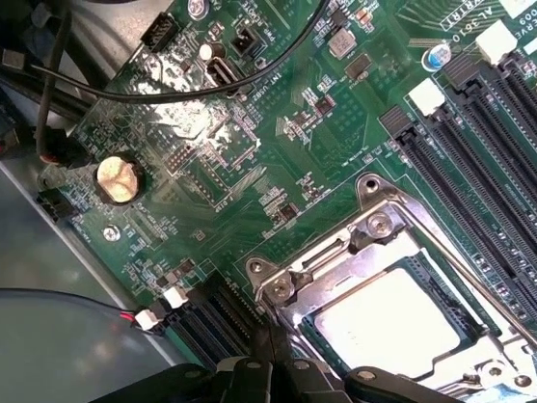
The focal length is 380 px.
the cpu @ <385, 316> est. width = 0.04m
the coin battery @ <119, 178> depth (from camera) = 0.16m
the cpu @ <385, 316> to the green motherboard @ <211, 154> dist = 0.09m
